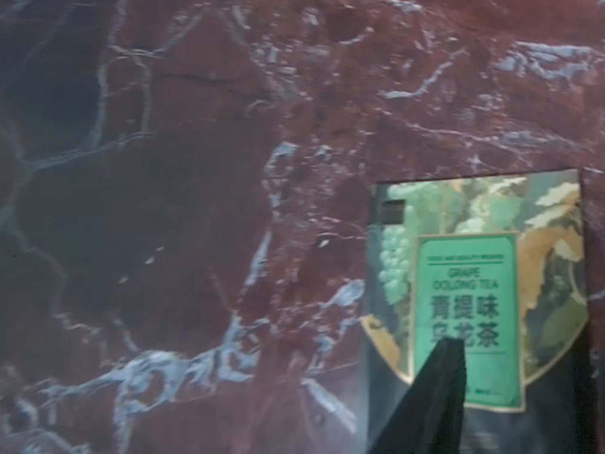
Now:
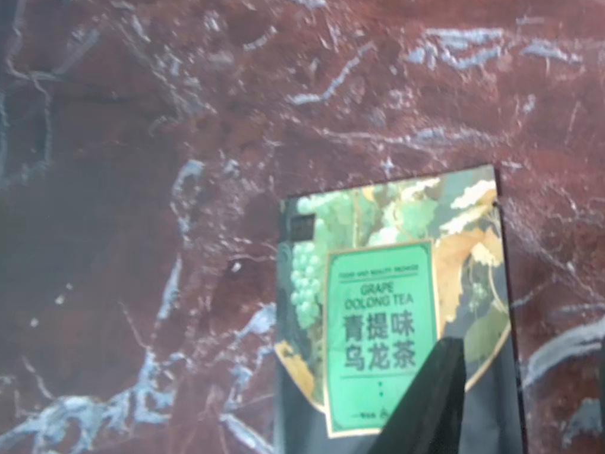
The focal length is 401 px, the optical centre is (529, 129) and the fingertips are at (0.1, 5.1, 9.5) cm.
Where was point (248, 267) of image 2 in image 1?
[335, 245]
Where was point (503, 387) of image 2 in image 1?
[579, 373]
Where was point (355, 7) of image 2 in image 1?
[449, 15]
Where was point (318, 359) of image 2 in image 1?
[405, 333]
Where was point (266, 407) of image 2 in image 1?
[348, 375]
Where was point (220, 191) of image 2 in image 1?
[311, 172]
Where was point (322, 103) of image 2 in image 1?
[414, 100]
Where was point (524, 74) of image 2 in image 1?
out of view
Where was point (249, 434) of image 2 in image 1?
[329, 399]
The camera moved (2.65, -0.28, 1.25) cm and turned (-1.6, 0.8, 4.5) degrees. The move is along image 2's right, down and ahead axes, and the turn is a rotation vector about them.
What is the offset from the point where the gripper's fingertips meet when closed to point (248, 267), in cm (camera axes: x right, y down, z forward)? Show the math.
Match in image 1: (335, 245)
Lens distortion: small
With the camera's turn undone = (335, 245) rotated by (1.6, -0.8, -4.5) degrees = (339, 249)
Shift in x = 339 - 248 = 91 px
Pixels from centre = 339 - 529 = -190 px
Depth = (focal length * move right - pixels from centre * move ahead) / shift = (401 * 2.65 - (-190) * 1.25) / 91 = (1062.65 - (-237.5)) / 91 = 1300.15 / 91 = 14.3 cm
Right of the camera ≈ -10.0 cm
Down from the camera ≈ 4.6 cm
Offset = (right, down, depth) - fingertips = (-10.0, 4.6, 14.3) - (0.1, 5.1, 9.5) = (-10.1, -0.5, 4.8) cm
Between the fingers? no
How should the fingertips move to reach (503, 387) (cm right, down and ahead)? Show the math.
Match in image 1: (579, 373)
Lens distortion: small
With the camera's turn undone = (579, 373) rotated by (1.6, -0.8, -4.5) degrees = (591, 353)
Shift in x = 591 - 503 = 88 px
Pixels from centre = 591 - 529 = 62 px
Depth = (focal length * move right - pixels from centre * move ahead) / shift = (401 * 2.65 - 62 * 1.25) / 88 = (1062.65 - 77.5) / 88 = 985.15 / 88 = 11.2 cm
Right of the camera ≈ -0.7 cm
Down from the camera ≈ 6.7 cm
Offset = (right, down, depth) - fingertips = (-0.7, 6.7, 11.2) - (0.1, 5.1, 9.5) = (-0.8, 1.6, 1.7) cm
Between the fingers? no
